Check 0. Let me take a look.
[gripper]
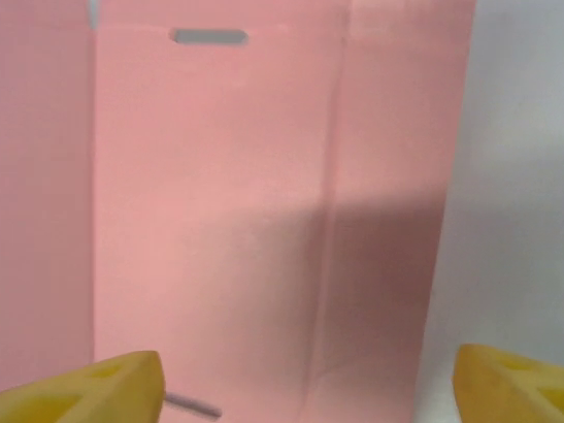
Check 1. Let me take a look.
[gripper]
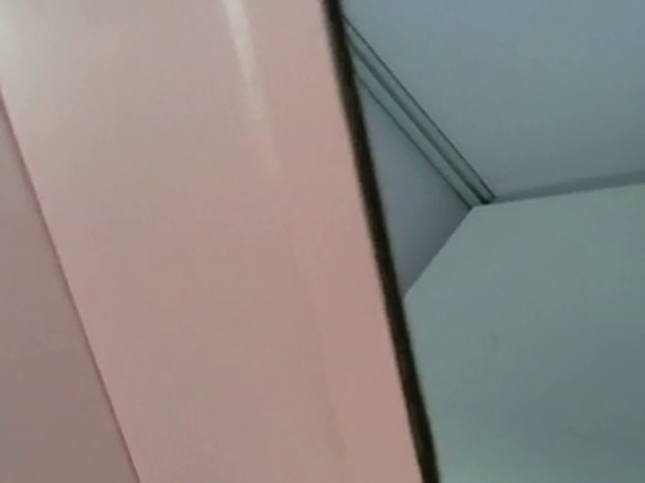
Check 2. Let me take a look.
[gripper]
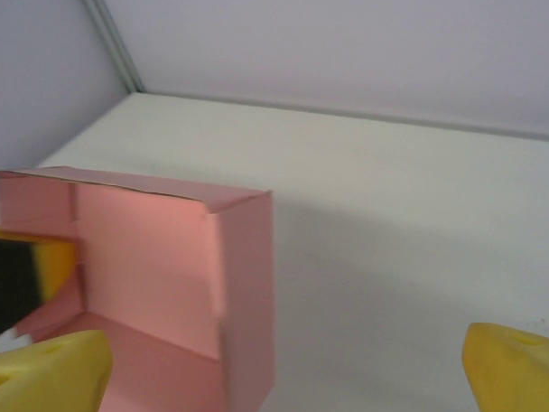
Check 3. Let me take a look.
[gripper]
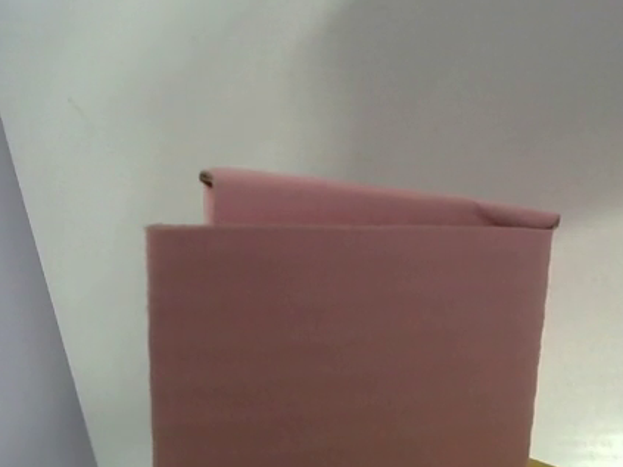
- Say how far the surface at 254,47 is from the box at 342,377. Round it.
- approximately 11 in
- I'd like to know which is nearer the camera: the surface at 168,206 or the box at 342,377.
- the box at 342,377
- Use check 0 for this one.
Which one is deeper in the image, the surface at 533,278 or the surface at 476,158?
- the surface at 476,158
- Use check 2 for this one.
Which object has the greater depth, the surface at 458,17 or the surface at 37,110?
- the surface at 37,110
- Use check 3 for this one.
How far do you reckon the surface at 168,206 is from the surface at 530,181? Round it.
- approximately 11 in
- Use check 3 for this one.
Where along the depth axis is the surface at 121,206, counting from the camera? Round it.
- approximately 19 in
